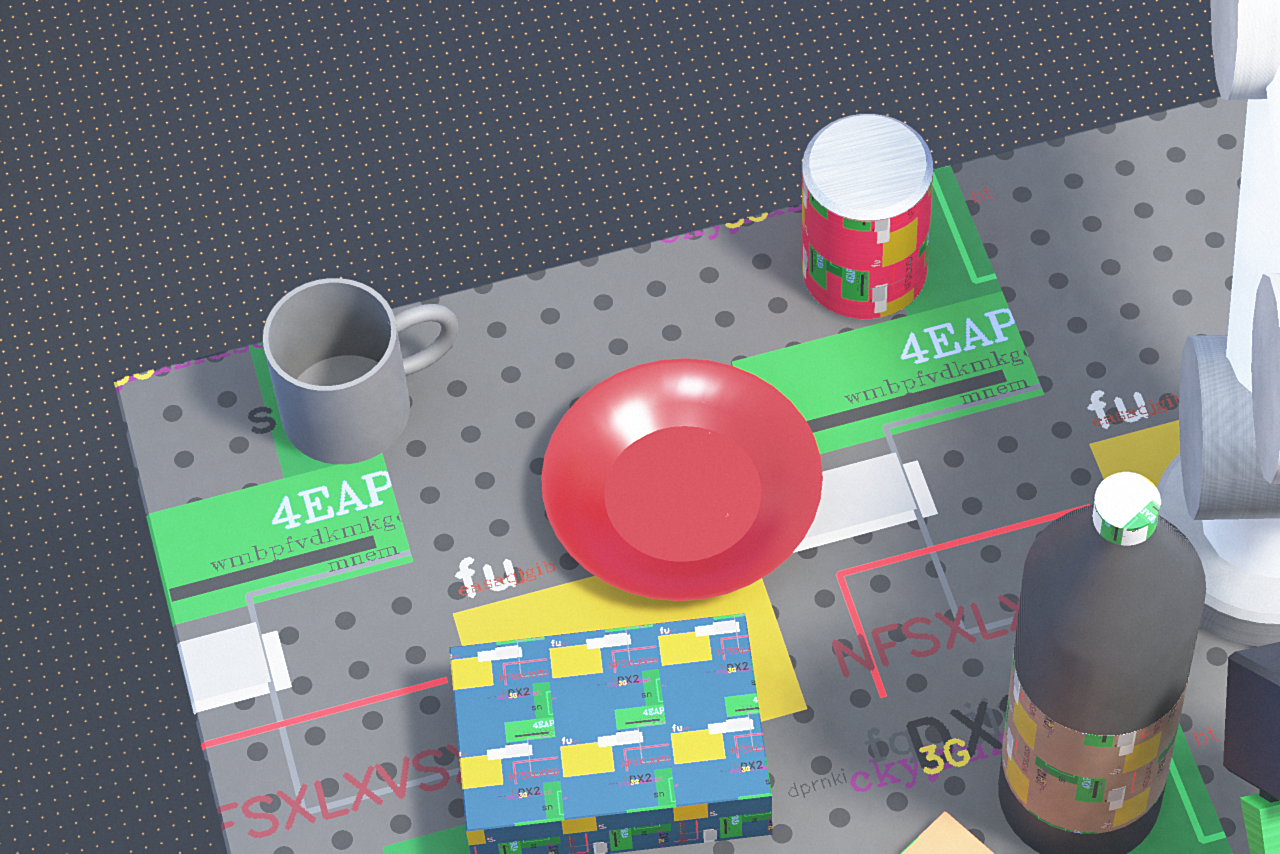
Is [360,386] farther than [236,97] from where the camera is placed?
No

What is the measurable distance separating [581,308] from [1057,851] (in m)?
0.441

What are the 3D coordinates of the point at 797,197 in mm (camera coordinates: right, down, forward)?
(133, -194, 2909)

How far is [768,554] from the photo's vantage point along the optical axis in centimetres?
192.5

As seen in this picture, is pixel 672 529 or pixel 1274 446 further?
pixel 672 529

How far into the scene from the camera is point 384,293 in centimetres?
287.4

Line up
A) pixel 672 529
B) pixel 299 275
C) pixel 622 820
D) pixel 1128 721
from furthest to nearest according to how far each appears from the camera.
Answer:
pixel 299 275 → pixel 672 529 → pixel 622 820 → pixel 1128 721

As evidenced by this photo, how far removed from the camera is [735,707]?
6.032ft

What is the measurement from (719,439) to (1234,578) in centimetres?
30.4

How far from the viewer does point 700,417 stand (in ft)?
6.513

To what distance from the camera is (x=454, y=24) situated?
3019 mm

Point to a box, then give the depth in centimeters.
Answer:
[611, 739], 183.1 centimeters

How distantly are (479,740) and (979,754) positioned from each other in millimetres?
273

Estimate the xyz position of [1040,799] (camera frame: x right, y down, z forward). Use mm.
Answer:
(208, 193, 1790)

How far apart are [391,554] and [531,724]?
16.6 centimetres

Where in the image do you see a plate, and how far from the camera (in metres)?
(682, 479), 1.967 metres

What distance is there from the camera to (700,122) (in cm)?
295.4

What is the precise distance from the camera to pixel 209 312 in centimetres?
287.1

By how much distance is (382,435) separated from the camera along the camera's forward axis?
197.5 centimetres
